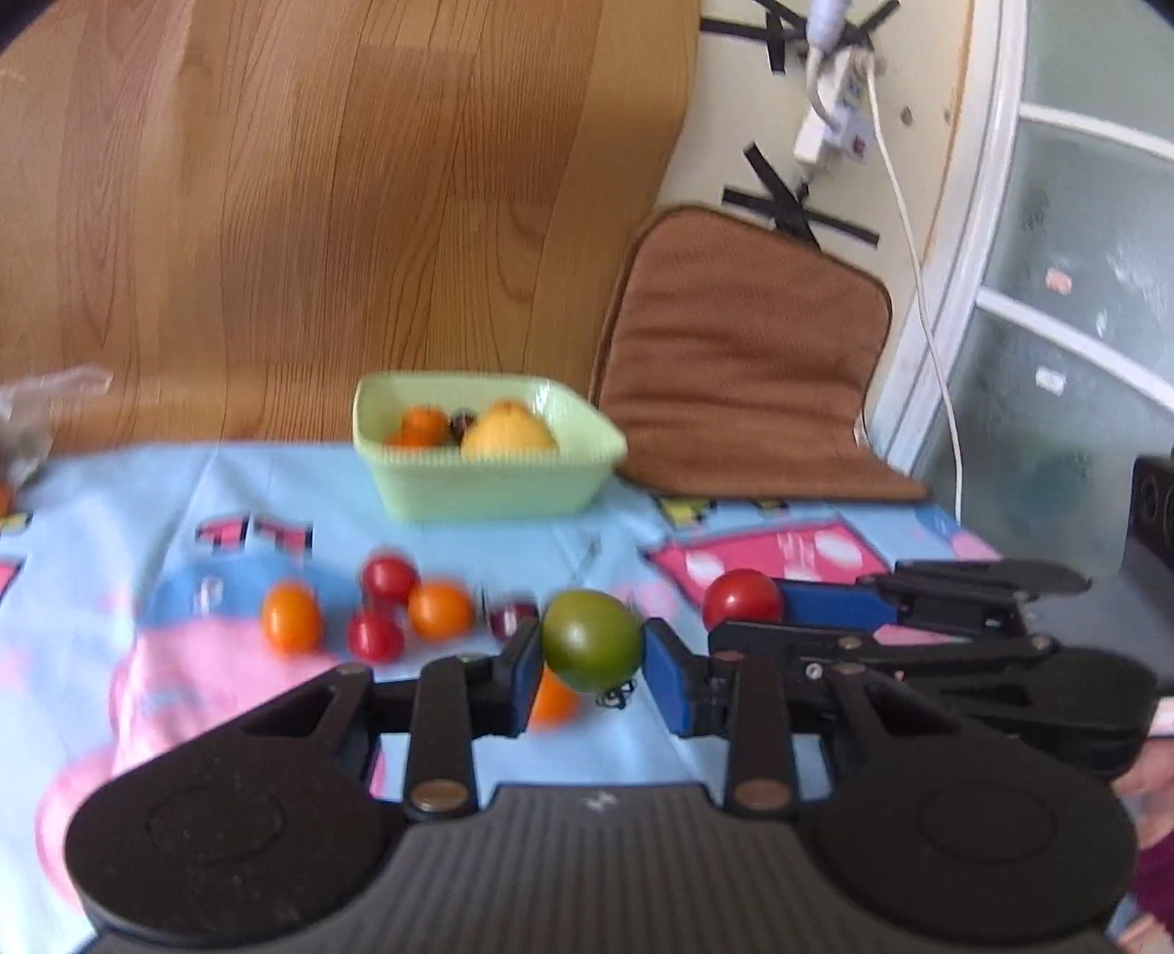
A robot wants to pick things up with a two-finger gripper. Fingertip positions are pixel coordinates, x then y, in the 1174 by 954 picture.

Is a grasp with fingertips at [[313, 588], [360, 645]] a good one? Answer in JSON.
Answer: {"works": false, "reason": "slips"}

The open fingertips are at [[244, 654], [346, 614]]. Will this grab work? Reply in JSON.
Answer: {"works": true}

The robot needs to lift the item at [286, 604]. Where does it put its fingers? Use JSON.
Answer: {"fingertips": [[247, 642], [339, 616]]}

